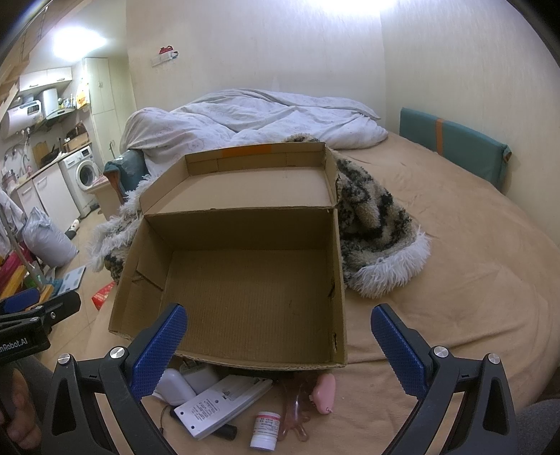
Input: Which is farther away in this picture, the red-and-white label at (264, 430) or the open brown corrugated cardboard box at (247, 291)?
Output: open brown corrugated cardboard box
Input: Which is farther away in this picture, the tan bedsheet at (462, 281) or the spot at (318, 429)?
Output: tan bedsheet at (462, 281)
Input: Which is farther away in this picture, the rounded white charger-like case at (175, 386) or the spot at (416, 139)?
Output: spot at (416, 139)
Input: Which is farther away in this picture, the spot at (321, 110) or the pink plastic oval gadget at (324, 391)?
Output: spot at (321, 110)
Input: Which is farther away in this picture, the spot at (306, 340) or the spot at (345, 423)?
Output: spot at (306, 340)
Input: Tell me the distance from the camera to the spot at (250, 243). I need it in centimetres.
Output: 33.9
Input: Compute the depth of the spot at (247, 271) in camera coordinates. I need it in centimetres.
Output: 33.6
